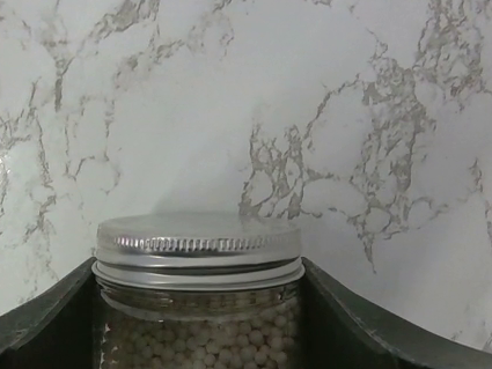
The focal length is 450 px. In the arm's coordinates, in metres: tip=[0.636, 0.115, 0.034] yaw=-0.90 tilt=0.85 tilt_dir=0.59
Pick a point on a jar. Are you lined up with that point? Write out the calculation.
Jar: pixel (198, 310)
Spot straight below the gripper: (199, 269)
Gap right in the image ≈ -0.004 m
Gap up in the image ≈ -0.003 m
Image right, in the arm's axes = (cos(yaw), sin(yaw)) = (cos(-0.90), sin(-0.90)) = (0.622, -0.783)
Image up, in the arm's axes = (-sin(yaw), cos(yaw)) = (0.783, 0.622)
Move = gap right × image right + gap up × image up = -0.004 × (0.622, -0.783) + (-0.003) × (0.783, 0.622) = (-0.005, 0.001) m
Target = tip + move = (0.636, 0.115) + (-0.005, 0.001) = (0.631, 0.116) m
Length of the move = √((-0.005)² + 0.001²) = 0.005 m
Lined up (within 0.02 m)? 0.005 < 0.02, so yes
